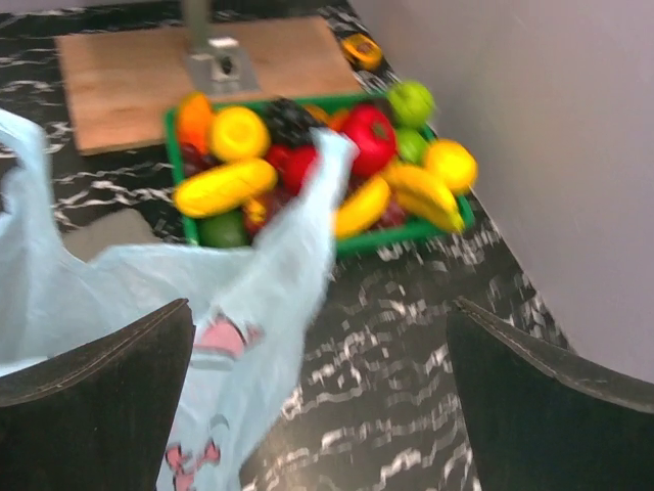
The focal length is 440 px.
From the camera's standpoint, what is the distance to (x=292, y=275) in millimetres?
284

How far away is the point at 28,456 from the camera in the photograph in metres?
0.07

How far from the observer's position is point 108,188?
1.894 feet

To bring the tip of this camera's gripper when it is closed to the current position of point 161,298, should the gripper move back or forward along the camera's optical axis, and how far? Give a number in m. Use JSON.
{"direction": "forward", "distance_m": 0.154}

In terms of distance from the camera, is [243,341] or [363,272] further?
[363,272]

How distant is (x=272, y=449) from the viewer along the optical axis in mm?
474

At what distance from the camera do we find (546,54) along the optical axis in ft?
1.71

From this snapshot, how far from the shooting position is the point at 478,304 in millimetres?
612

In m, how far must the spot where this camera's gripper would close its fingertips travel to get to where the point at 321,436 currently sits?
0.39

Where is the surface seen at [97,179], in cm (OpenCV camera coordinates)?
(-30.2, -8.7, 58.0)

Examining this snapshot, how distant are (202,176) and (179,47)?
33.1cm

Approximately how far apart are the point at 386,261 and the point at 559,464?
53.7cm

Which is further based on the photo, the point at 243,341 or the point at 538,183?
the point at 538,183

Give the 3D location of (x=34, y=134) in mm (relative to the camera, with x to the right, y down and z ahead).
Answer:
(-149, -56, 223)

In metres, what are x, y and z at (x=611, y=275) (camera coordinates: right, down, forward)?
(0.344, 0.036, 0.533)

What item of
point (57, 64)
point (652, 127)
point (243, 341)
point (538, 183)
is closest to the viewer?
point (243, 341)

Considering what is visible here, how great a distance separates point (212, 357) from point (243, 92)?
0.50m

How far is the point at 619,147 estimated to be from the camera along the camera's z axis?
1.565 feet

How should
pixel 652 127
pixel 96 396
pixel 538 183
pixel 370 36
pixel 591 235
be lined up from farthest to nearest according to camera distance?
pixel 370 36, pixel 538 183, pixel 591 235, pixel 652 127, pixel 96 396

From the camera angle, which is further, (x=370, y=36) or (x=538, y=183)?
(x=370, y=36)

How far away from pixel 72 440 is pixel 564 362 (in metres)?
0.10

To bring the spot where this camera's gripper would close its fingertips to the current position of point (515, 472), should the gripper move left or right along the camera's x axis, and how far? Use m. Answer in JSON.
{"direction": "right", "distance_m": 0.043}

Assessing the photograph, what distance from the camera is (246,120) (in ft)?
1.76

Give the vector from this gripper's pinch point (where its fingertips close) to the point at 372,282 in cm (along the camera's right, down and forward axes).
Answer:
(6.3, 2.9, 44.5)

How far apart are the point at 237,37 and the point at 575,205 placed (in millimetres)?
582

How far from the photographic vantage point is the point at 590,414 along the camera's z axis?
68 millimetres

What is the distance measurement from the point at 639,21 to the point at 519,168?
0.709ft
